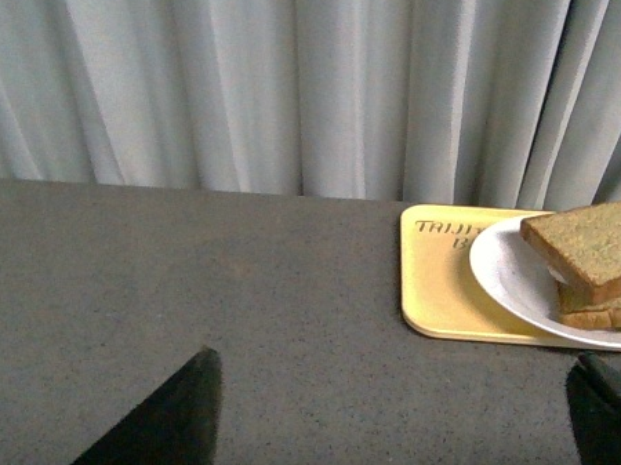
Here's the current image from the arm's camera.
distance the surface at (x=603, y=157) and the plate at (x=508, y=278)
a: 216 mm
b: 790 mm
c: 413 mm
a

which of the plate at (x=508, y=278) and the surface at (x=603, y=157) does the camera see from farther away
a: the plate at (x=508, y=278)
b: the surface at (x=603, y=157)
b

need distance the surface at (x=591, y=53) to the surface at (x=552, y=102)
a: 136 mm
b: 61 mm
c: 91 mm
b

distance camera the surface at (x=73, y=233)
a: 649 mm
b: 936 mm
a

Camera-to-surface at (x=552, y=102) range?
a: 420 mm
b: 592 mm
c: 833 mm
b

